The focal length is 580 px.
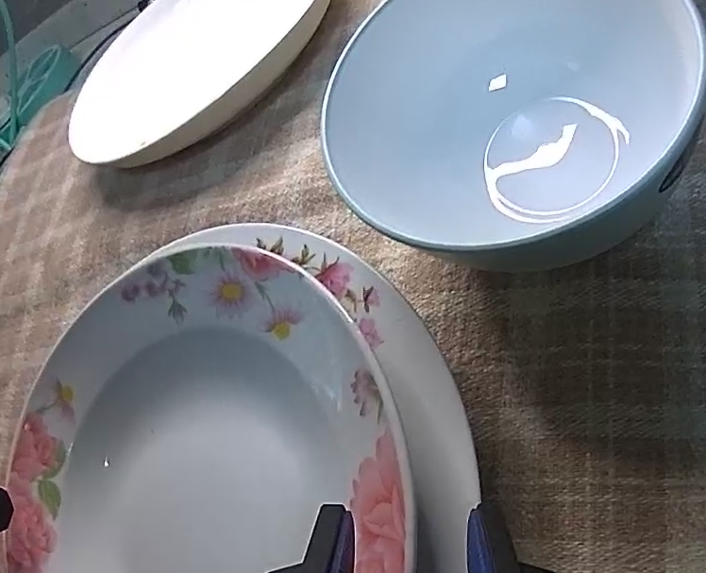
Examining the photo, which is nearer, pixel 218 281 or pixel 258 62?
pixel 218 281

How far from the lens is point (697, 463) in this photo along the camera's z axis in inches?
5.21

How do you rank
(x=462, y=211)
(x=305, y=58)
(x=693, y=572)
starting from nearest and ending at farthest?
(x=693, y=572) → (x=462, y=211) → (x=305, y=58)

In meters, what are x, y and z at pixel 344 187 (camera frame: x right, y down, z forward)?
(-0.003, -0.027, 0.155)

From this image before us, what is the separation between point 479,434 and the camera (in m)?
0.164

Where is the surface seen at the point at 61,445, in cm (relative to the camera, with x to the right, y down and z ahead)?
(-11.9, 5.9, 20.8)

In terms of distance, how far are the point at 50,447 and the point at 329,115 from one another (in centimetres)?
16.6

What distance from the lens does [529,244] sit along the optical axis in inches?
4.88

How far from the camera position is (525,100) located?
176 mm

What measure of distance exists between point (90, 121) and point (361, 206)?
0.246 metres

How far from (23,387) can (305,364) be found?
0.694 ft

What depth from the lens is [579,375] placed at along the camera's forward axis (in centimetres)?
15.8

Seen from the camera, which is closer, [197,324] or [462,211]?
[462,211]

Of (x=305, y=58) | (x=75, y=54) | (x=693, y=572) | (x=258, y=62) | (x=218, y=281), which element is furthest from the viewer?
(x=75, y=54)

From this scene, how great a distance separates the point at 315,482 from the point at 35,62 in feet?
1.951

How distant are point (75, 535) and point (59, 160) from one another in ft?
0.909

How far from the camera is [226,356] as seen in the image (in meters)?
0.200

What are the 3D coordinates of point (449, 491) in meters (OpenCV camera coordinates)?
(0.023, 0.049, 0.133)

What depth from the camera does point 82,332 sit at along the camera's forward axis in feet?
0.692

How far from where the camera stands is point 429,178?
17.2 centimetres

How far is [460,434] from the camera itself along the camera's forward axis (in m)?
0.138

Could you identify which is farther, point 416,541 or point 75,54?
point 75,54

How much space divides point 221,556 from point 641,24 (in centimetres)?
21.1
